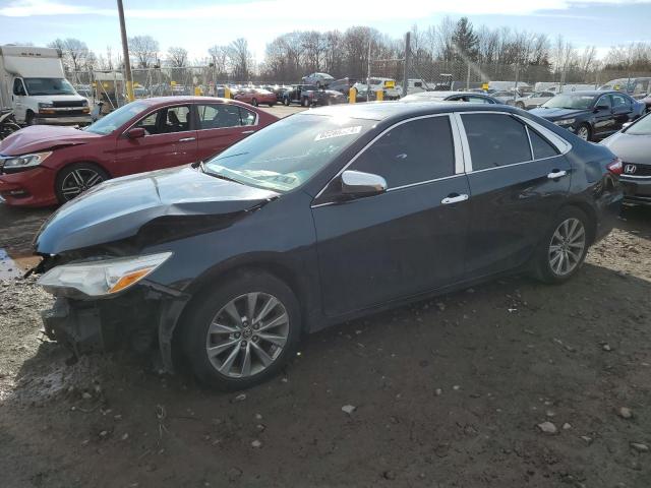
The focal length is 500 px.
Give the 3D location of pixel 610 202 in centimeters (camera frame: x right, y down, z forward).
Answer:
(269, -39, 473)

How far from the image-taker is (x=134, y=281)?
2.62 meters

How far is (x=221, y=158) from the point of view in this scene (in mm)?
4133

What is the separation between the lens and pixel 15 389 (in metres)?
3.08

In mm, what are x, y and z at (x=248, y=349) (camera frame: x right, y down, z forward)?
(-458, 628, 2996)

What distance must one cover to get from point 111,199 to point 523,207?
309 centimetres

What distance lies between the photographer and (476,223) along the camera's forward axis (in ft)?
12.4

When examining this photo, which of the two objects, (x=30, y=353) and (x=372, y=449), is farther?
(x=30, y=353)

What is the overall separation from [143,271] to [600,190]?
4041 mm

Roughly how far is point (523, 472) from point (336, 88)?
3964 cm

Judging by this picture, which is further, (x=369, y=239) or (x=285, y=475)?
(x=369, y=239)

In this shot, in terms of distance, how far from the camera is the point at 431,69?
2511cm

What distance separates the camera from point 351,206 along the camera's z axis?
3.22 metres

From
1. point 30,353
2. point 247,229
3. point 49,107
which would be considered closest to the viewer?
point 247,229

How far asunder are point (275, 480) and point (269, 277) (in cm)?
109

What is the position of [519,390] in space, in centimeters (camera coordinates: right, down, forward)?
(118, 90, 307)

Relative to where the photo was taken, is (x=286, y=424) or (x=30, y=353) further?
(x=30, y=353)

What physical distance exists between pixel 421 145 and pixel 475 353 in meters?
1.52

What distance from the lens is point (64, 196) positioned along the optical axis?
691cm

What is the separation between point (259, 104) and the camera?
38.9 metres

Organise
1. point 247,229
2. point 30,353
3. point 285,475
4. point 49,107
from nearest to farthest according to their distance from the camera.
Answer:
point 285,475 < point 247,229 < point 30,353 < point 49,107

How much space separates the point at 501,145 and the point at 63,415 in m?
3.62

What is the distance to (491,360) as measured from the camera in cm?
341
